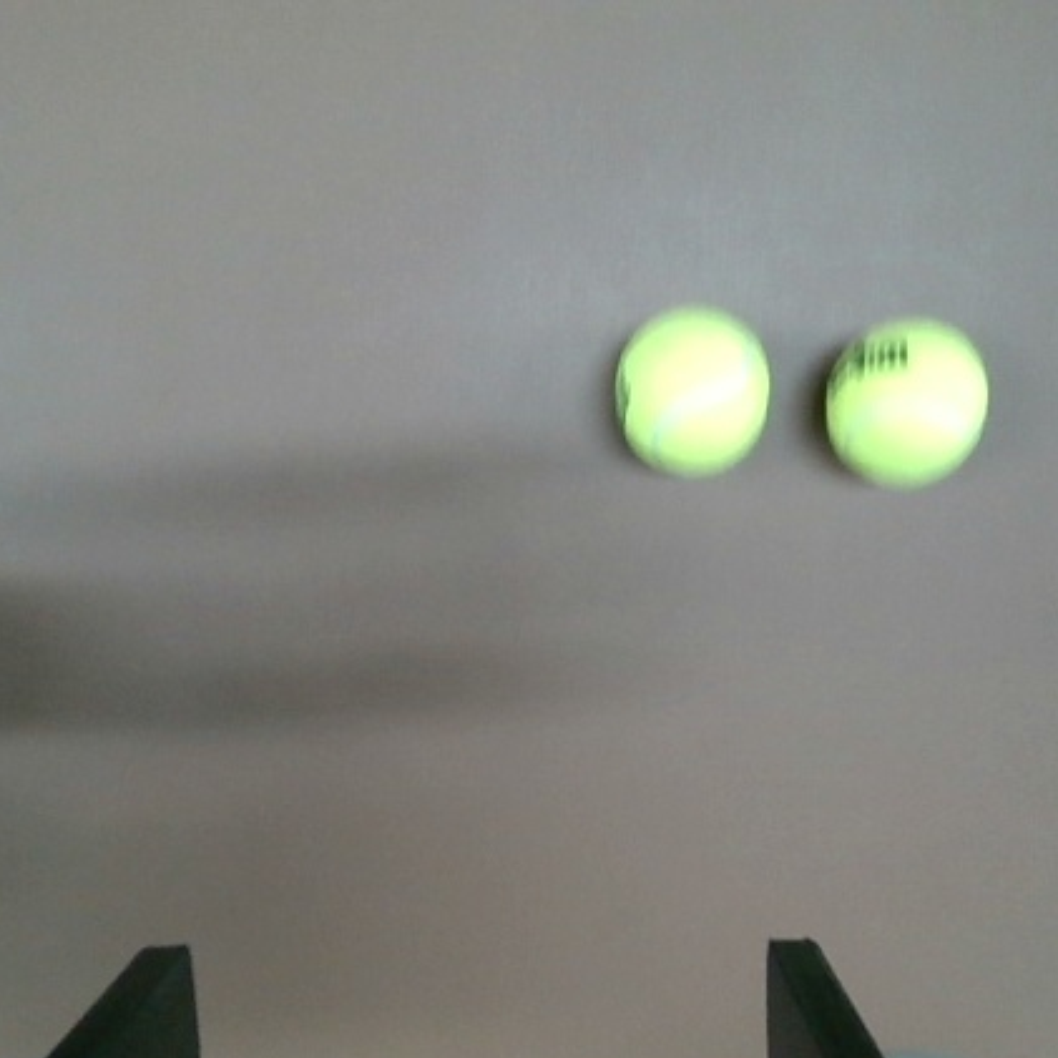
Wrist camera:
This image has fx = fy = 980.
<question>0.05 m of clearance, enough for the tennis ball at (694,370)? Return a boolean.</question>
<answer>false</answer>
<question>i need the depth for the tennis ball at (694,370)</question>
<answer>0.402 m</answer>
